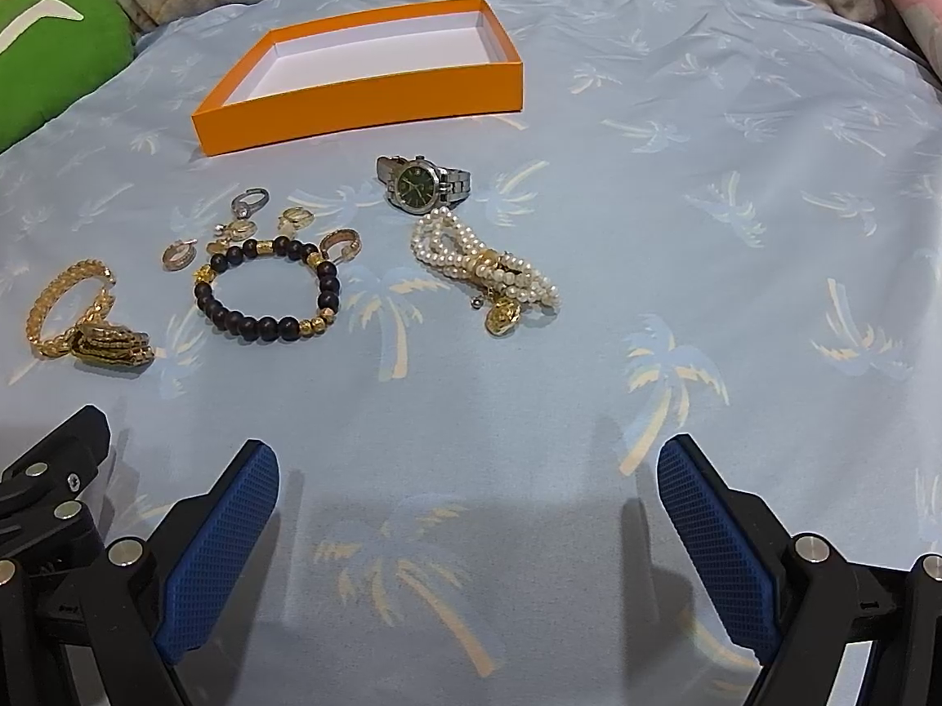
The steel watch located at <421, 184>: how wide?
2.6 centimetres
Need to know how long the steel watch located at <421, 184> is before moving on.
4.0 centimetres
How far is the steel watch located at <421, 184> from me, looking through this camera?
21.5 centimetres
